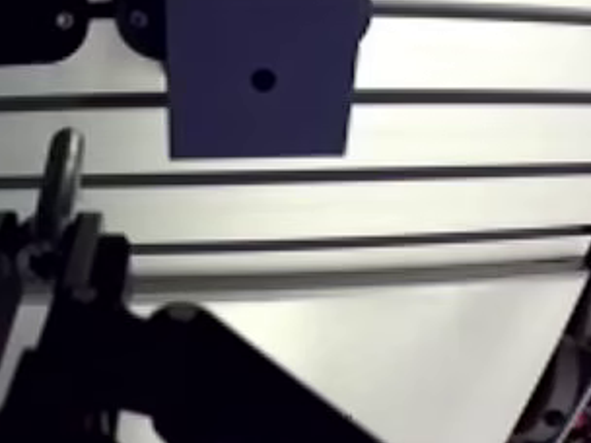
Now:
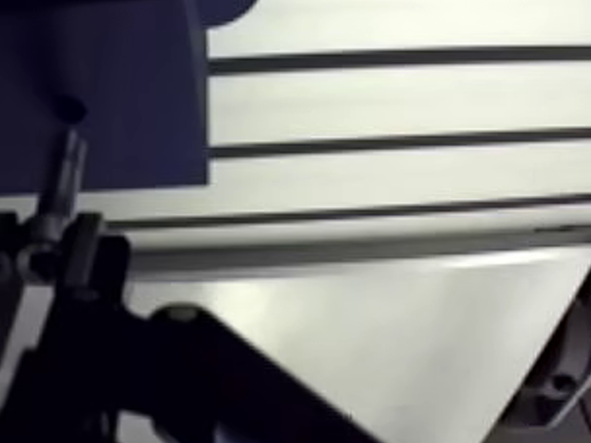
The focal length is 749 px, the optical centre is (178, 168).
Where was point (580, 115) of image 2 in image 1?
[573, 152]
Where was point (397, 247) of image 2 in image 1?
[427, 275]
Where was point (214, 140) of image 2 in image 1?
[301, 165]
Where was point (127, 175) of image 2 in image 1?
[286, 144]
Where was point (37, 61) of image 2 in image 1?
[250, 37]
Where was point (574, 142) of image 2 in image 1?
[567, 177]
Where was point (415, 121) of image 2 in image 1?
[453, 153]
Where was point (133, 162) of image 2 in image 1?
[293, 132]
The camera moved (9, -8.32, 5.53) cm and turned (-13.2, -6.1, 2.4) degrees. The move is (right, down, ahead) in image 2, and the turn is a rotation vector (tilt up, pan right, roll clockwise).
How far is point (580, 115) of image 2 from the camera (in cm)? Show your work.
In image 1: (573, 152)
Lens distortion: too large to triangulate
Estimated depth ≈ 30.1 cm
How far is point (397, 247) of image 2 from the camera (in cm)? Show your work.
In image 1: (427, 275)
Lens distortion: too large to triangulate
Estimated depth ≈ 37.5 cm
